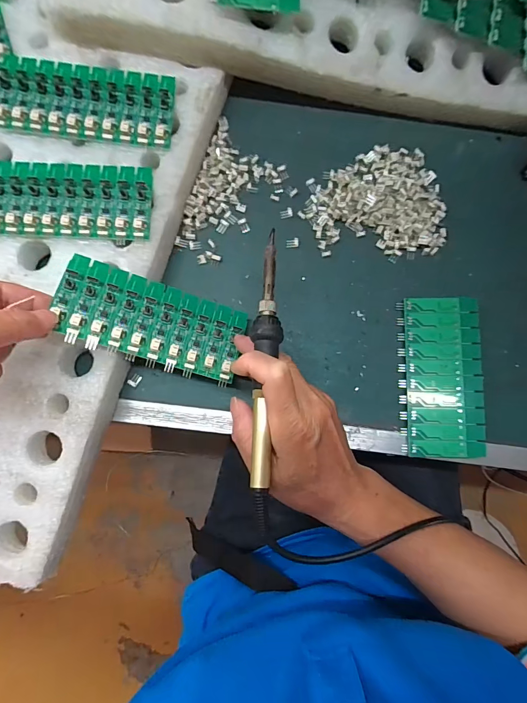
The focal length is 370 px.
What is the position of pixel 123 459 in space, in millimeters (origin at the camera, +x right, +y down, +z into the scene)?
(-380, 299, 1006)

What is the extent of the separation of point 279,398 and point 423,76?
32.1cm

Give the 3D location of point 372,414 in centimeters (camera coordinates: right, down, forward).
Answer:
(9.6, 5.7, 31.6)

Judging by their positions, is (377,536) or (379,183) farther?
(379,183)

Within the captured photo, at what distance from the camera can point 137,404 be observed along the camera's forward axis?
0.323 m

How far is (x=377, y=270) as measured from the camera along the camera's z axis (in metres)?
0.340

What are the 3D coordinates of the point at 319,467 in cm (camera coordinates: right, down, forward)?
(3.8, 7.8, 24.0)

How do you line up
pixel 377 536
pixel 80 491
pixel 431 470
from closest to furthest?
pixel 377 536, pixel 80 491, pixel 431 470

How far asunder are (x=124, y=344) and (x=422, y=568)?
0.277 meters

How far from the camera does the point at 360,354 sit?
0.326m

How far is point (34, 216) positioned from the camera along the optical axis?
12.21 inches

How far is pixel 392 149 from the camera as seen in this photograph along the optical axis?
353mm

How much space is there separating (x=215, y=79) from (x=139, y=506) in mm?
993

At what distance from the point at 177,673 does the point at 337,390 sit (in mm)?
230

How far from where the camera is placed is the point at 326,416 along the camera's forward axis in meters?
0.245

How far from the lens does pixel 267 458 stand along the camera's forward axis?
0.239 m

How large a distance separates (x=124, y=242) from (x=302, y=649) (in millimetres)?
322

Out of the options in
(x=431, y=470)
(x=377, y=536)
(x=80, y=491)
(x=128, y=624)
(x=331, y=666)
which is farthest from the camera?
(x=128, y=624)

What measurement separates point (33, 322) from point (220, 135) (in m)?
0.237

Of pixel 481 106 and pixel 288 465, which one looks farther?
pixel 481 106

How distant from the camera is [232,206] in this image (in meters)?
0.350

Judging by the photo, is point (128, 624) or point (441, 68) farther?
point (128, 624)

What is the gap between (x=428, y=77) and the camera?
0.339 metres
